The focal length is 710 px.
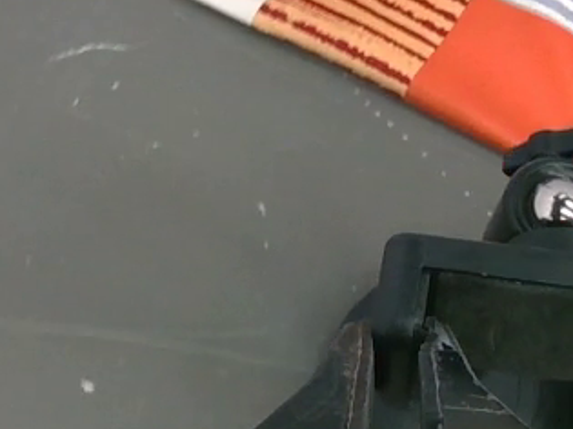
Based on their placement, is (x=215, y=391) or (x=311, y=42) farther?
(x=311, y=42)

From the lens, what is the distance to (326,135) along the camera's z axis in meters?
0.37

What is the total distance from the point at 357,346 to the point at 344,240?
21.7 centimetres

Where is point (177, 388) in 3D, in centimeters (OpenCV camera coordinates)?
(-4.8, 7.8, 32.5)

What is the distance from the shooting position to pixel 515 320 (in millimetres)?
134

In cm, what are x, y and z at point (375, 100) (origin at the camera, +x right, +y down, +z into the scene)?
(4.7, -5.9, 37.2)

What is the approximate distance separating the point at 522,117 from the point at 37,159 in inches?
9.69

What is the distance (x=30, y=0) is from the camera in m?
0.42

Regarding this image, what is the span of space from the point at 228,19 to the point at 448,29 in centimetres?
12.0

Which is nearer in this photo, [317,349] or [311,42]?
[317,349]

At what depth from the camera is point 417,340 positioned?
12.7 centimetres

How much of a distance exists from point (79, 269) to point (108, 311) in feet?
0.09

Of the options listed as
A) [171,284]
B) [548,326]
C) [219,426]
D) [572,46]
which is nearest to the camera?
[548,326]

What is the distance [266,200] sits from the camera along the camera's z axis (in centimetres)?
35.6

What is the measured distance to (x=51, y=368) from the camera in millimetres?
335

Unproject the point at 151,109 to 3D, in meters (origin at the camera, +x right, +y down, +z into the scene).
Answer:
(-0.068, -0.053, 0.383)

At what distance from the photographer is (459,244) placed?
13.3cm

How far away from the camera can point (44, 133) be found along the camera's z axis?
15.14 inches

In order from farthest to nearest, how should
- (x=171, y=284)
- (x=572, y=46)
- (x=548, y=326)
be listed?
(x=572, y=46) > (x=171, y=284) > (x=548, y=326)

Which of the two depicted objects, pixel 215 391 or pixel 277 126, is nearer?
pixel 215 391

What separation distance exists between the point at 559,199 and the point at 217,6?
28.7 cm

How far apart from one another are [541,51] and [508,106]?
0.133ft

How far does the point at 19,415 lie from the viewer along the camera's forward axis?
328 millimetres
